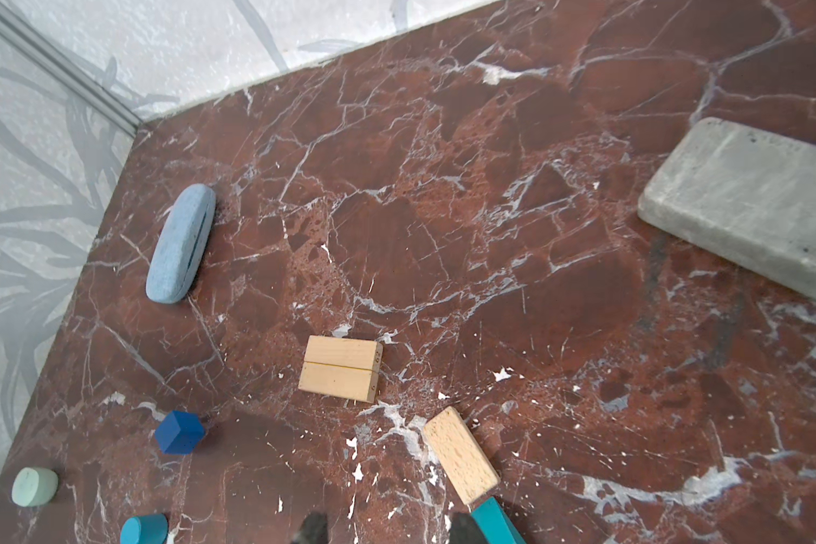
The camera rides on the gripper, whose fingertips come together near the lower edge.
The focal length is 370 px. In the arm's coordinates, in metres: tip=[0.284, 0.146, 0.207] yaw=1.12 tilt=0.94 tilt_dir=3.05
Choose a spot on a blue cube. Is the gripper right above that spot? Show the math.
Blue cube: at (178, 434)
Where the gripper would land: (502, 497)
Offset right in the image ≈ -0.307 m
Offset up in the image ≈ 0.054 m
Image right, in the arm's axes = (cos(yaw), sin(yaw)) = (cos(1.12), sin(1.12)) = (0.436, 0.900)
Image up, in the arm's axes = (-sin(yaw), cos(yaw)) = (-0.900, 0.436)
Move = offset right × image right + offset up × image up = -0.307 × (0.436, 0.900) + 0.054 × (-0.900, 0.436) = (-0.182, -0.253) m
Goal = tip + move = (0.284, 0.146) + (-0.182, -0.253) = (0.102, -0.107) m
Length of the move = √((-0.182)² + (-0.253)²) = 0.312 m
Lined up (within 0.02 m)? 0.312 ≥ 0.02, so no
